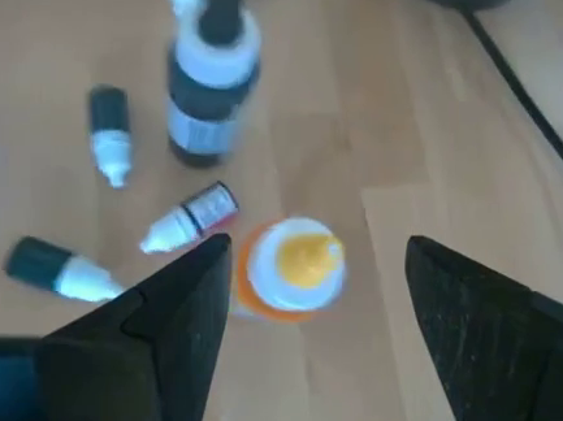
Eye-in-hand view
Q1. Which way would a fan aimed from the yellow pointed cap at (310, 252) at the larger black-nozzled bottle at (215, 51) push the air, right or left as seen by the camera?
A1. left

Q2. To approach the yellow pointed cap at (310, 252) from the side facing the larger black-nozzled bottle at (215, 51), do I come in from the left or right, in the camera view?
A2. left

